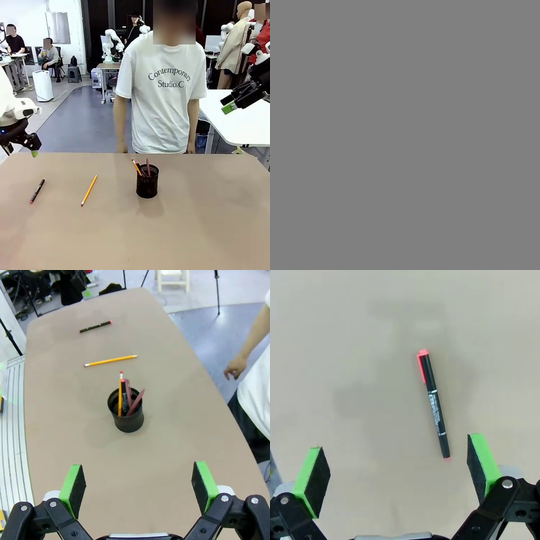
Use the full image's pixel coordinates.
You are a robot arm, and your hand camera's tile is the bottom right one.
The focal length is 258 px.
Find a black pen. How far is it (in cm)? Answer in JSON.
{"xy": [433, 405], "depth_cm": 29.6}
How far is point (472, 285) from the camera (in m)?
0.285
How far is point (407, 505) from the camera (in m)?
0.326
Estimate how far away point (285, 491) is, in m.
0.114
